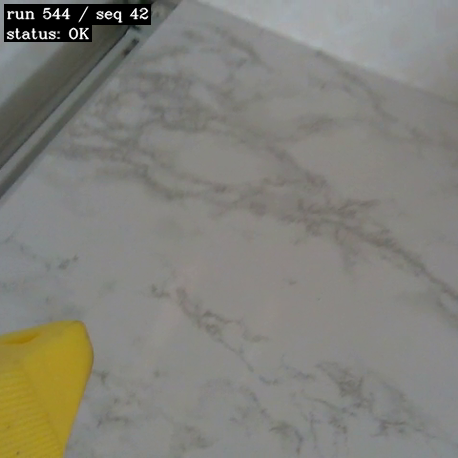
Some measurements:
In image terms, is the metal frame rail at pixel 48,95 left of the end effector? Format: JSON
{"answer": true}
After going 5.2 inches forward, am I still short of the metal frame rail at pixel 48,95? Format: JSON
{"answer": true}
